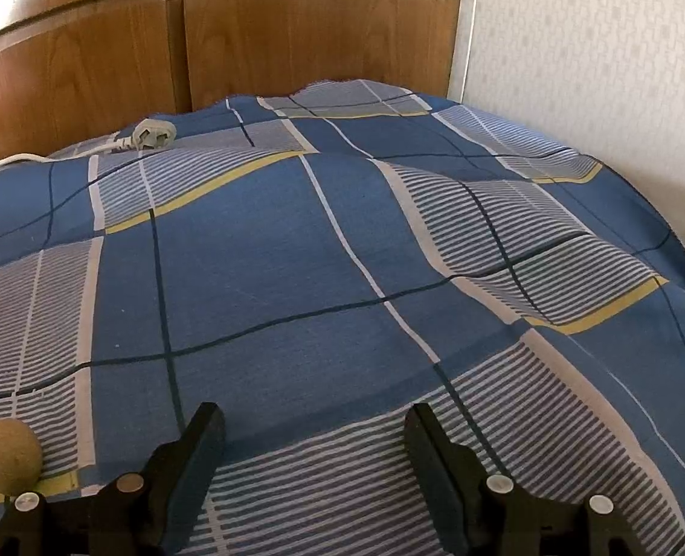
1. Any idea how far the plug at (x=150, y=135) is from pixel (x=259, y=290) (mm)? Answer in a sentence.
From the plug at (x=150, y=135) to pixel (x=259, y=290) it is 201 millimetres.
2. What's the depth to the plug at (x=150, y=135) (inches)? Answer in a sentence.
Looking through the camera, the plug at (x=150, y=135) is about 10.3 inches away.
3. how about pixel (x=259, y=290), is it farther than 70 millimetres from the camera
yes
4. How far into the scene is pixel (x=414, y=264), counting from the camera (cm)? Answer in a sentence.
The range from the camera to pixel (x=414, y=264) is 18.6 centimetres.
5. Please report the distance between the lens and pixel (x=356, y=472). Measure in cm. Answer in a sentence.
The depth of pixel (x=356, y=472) is 10.4 centimetres.
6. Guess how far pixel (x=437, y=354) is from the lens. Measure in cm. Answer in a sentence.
The depth of pixel (x=437, y=354) is 14.1 centimetres.
